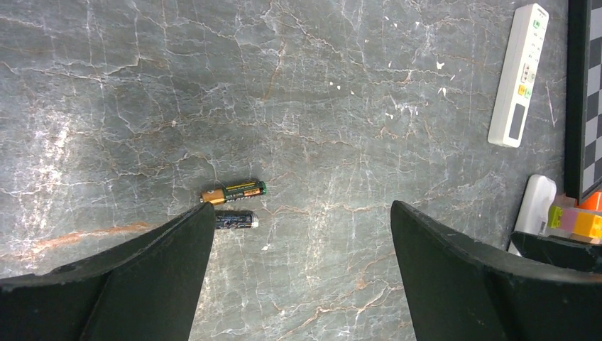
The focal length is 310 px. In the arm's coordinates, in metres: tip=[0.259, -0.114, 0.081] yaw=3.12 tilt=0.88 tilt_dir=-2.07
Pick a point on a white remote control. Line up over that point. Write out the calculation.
White remote control: at (529, 23)
Where the gripper would land: (255, 189)
Error right in the picture: about 0.300 m
Error up in the picture: about 0.150 m
Picture right, in the arm's axes = (cos(yaw), sin(yaw)) = (cos(3.12), sin(3.12)) = (-1.000, 0.022)
Picture up, in the arm's axes = (-sin(yaw), cos(yaw)) = (-0.022, -1.000)
Move = error right * picture right + error up * picture up = 0.300 * (-1.000, 0.022) + 0.150 * (-0.022, -1.000) = (-0.303, -0.143) m
Target = tip + move = (0.259, -0.114) + (-0.303, -0.143) = (-0.044, -0.257) m
Distance to move = sqrt((-0.303)^2 + (-0.143)^2) = 0.335 m
Already lined up (within 0.02 m)? 0.335 >= 0.02, so no
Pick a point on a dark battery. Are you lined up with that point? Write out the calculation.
Dark battery: at (231, 219)
Where the gripper would land: (255, 189)
Error right in the picture: about -0.017 m
Error up in the picture: about -0.019 m
Picture right, in the arm's axes = (cos(yaw), sin(yaw)) = (cos(3.12), sin(3.12)) = (-1.000, 0.022)
Picture up, in the arm's axes = (-sin(yaw), cos(yaw)) = (-0.022, -1.000)
Move = error right * picture right + error up * picture up = -0.017 * (-1.000, 0.022) + (-0.019) * (-0.022, -1.000) = (0.017, 0.019) m
Target = tip + move = (0.259, -0.114) + (0.017, 0.019) = (0.276, -0.095) m
Distance to move = sqrt(0.017^2 + 0.019^2) = 0.025 m
Lined up (within 0.02 m)? 0.025 >= 0.02, so no
